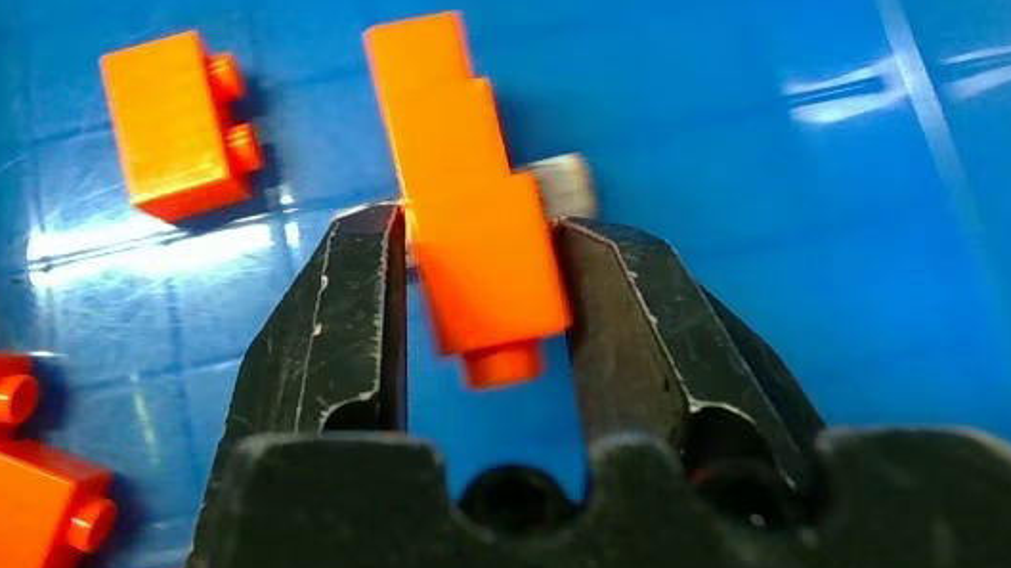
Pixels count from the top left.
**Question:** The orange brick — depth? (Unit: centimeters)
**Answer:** 10.3 centimetres

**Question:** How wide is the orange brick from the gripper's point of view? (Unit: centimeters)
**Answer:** 1.9 centimetres

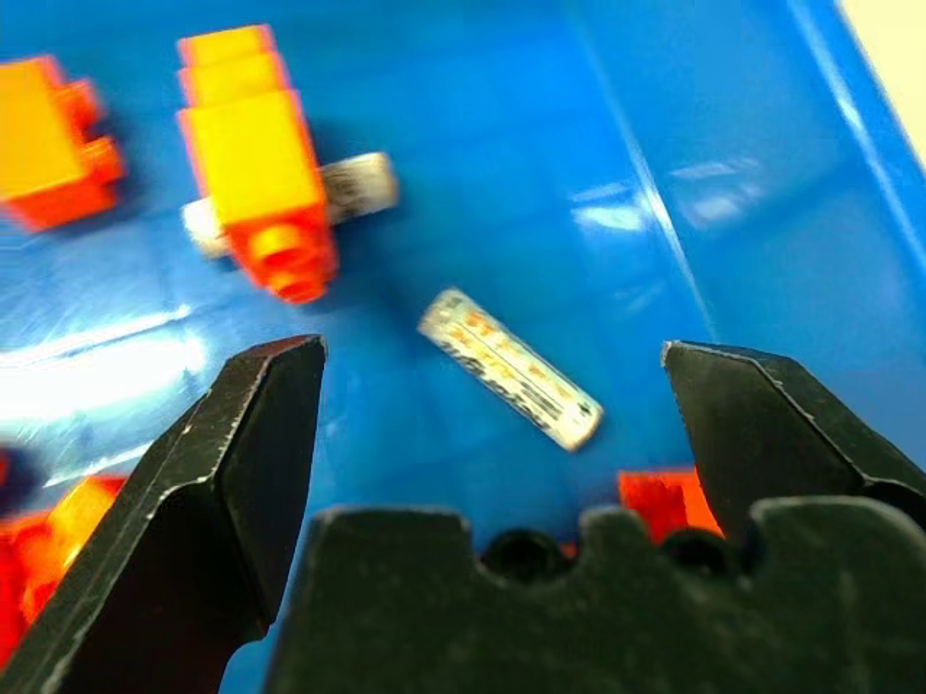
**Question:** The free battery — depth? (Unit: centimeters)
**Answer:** 13.4 centimetres

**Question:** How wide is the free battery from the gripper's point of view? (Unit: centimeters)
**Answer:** 1.4 centimetres

